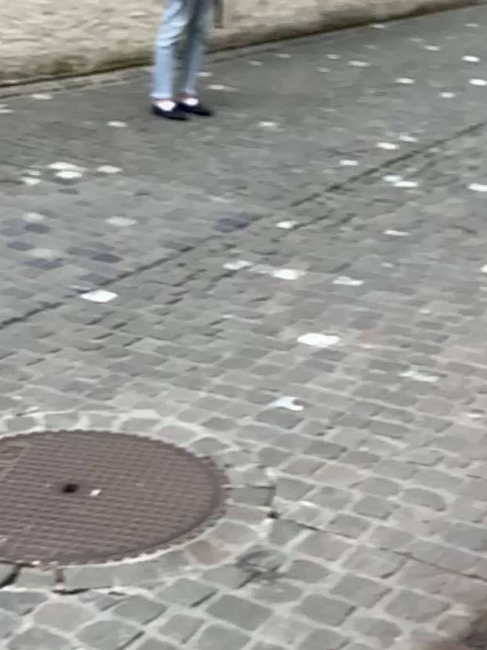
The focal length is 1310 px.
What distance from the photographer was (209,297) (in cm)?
441

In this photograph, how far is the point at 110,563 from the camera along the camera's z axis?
2.68 meters

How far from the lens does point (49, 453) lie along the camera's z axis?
3.16 meters

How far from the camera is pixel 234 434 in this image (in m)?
3.34

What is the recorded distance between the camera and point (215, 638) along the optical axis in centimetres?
244
